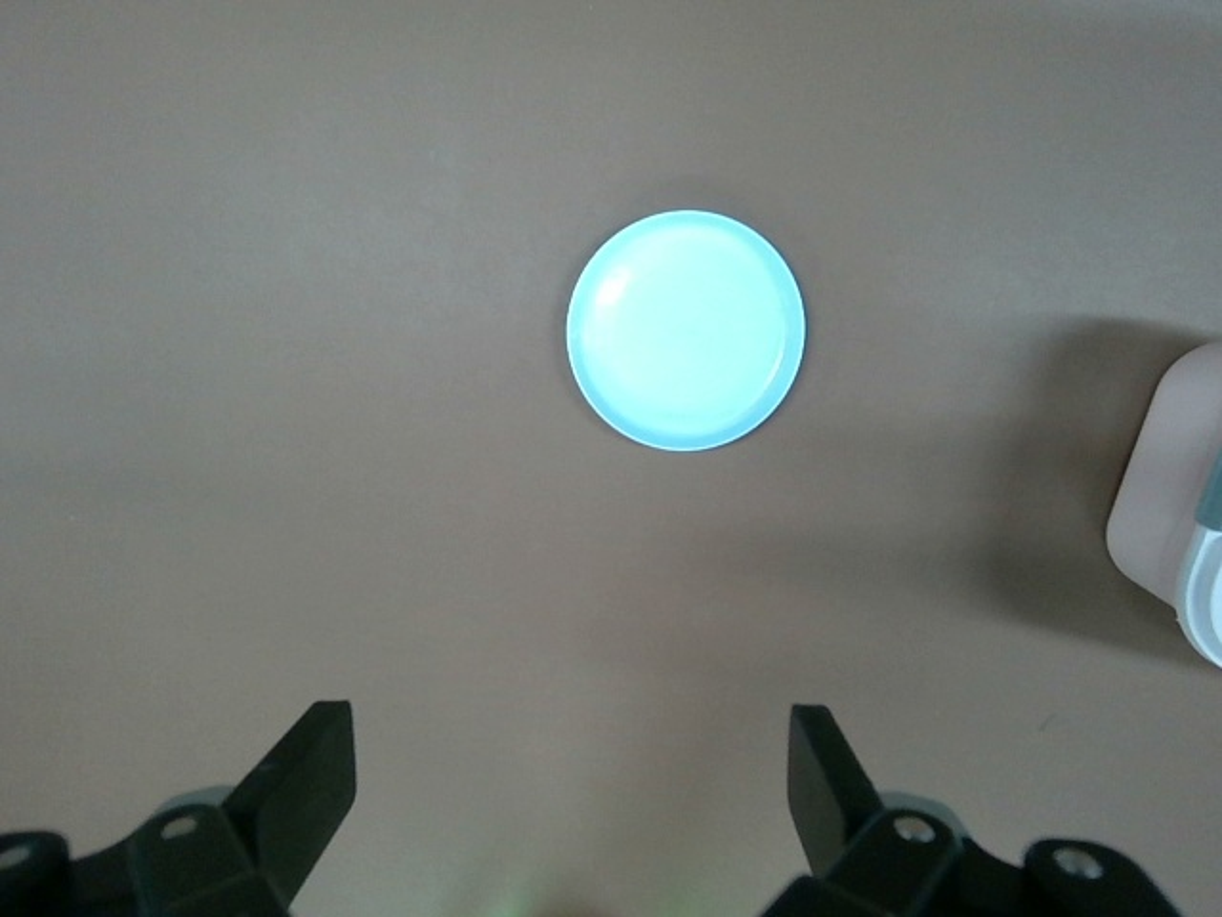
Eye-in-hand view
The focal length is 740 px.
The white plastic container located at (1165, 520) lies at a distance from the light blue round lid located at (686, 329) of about 36.4 centimeters.
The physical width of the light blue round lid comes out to 18.5 centimeters.
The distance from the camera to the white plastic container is 50.4 centimeters.
